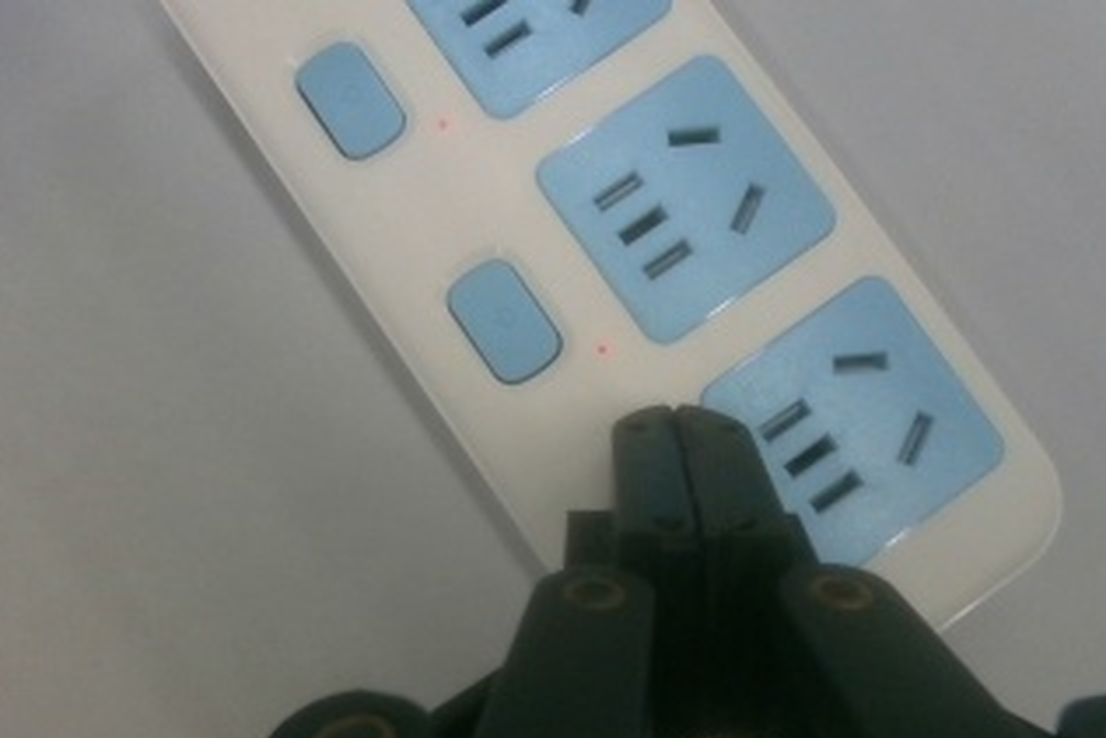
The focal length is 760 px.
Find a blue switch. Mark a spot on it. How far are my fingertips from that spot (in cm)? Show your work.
Where the fingertips would meet: at (664, 463), depth ≈ 11.2 cm
Blue switch: at (344, 92), depth ≈ 11.7 cm
Ahead = object depth - fingertip depth = 11.7 - 11.2 = 0.5 cm
Right of the fingertips ≈ -4.9 cm
Down from the fingertips ≈ -5.7 cm
Total distance = √(ahead² + right² + down²) = √(0.5² + (-4.9)² + (-5.7)²) = 7.5 cm
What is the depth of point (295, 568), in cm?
13.9
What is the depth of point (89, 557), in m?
0.139
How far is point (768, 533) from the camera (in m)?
0.075
